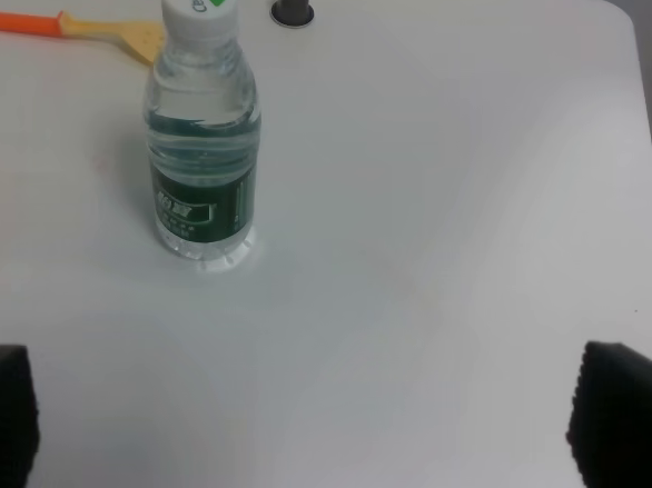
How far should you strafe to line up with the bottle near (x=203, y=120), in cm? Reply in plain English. The side-to-side move that centers the gripper on the bottle near (x=203, y=120) is 4.1 cm left.
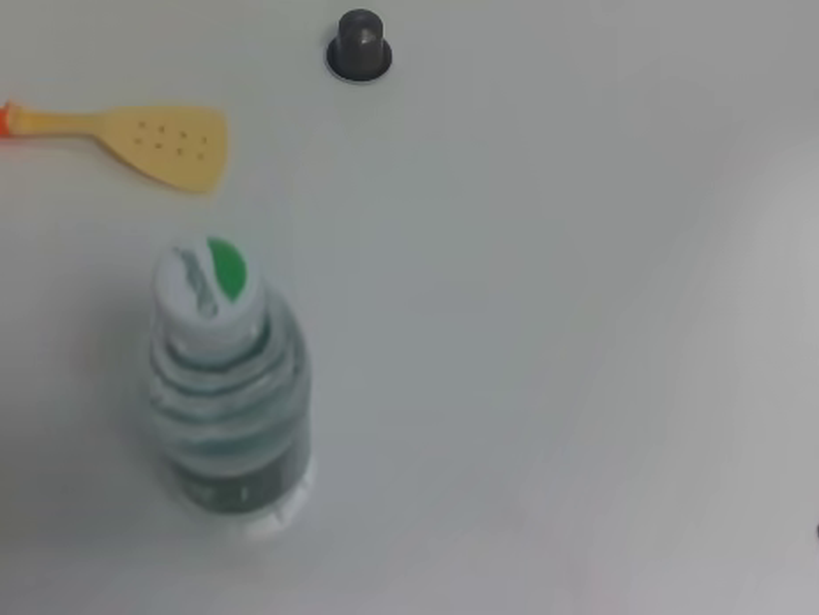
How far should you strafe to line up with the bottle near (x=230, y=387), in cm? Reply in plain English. The side-to-side move that centers the gripper on the bottle near (x=230, y=387) is 4.3 cm left.
